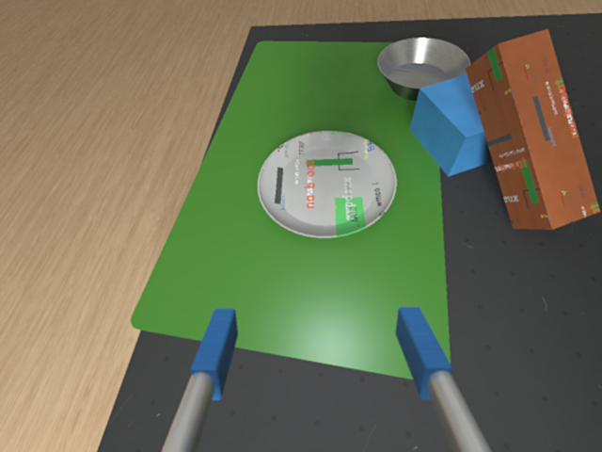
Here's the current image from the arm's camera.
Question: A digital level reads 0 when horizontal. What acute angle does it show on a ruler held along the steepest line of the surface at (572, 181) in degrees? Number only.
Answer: 35

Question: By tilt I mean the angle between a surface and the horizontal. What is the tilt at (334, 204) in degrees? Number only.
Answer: 0

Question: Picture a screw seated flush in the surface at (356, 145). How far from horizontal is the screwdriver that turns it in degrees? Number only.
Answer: 66

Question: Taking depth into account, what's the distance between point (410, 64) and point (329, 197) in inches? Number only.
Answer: 9.7

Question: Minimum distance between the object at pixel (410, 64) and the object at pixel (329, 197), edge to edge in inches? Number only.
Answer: 3.2

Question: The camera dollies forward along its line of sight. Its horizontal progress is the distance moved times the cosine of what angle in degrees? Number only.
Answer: 57

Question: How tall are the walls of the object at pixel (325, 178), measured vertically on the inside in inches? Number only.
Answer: 0.4

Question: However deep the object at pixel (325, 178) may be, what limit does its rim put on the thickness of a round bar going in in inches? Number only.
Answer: 5.5

